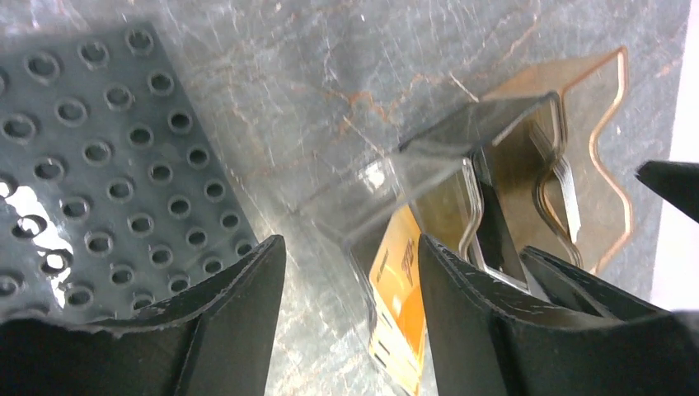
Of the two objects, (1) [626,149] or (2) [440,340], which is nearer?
(2) [440,340]

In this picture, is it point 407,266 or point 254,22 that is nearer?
point 254,22

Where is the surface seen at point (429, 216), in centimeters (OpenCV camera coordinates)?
(4.7, 1.1, 22.7)

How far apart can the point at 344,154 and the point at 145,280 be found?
0.399 ft

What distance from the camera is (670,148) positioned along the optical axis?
0.471 meters

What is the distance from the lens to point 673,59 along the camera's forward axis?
0.424m

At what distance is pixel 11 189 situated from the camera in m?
0.125

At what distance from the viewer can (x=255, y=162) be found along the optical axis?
188 mm

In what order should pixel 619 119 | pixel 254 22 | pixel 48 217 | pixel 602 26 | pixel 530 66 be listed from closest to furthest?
1. pixel 48 217
2. pixel 254 22
3. pixel 530 66
4. pixel 602 26
5. pixel 619 119

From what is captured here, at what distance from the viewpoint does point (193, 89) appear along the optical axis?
0.166 meters

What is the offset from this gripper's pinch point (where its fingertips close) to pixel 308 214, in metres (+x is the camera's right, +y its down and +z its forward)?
(-0.025, -0.009, 0.061)

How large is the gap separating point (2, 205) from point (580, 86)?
1.348 feet

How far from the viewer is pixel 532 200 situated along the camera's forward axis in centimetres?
26.7

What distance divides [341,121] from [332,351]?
5.98 inches

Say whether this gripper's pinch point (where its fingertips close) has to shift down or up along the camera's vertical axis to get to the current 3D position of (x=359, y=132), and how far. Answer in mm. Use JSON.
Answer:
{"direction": "up", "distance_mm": 59}

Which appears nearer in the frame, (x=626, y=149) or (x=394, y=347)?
(x=394, y=347)

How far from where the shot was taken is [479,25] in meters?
0.251

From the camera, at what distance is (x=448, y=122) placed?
24.2cm

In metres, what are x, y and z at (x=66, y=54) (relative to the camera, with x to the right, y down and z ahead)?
(-0.103, -0.052, 0.126)

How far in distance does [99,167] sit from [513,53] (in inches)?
11.08

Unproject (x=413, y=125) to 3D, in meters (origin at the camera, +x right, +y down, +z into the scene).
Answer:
(0.039, -0.049, 0.238)

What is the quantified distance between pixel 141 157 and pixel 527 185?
0.251m

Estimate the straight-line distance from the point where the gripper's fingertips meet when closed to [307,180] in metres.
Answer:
0.068

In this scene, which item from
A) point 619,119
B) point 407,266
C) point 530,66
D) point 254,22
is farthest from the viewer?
point 619,119

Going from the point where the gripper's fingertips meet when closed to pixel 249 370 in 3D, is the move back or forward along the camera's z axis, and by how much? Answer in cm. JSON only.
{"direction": "back", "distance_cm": 5.4}

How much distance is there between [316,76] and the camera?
0.196m

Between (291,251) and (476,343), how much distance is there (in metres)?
0.147
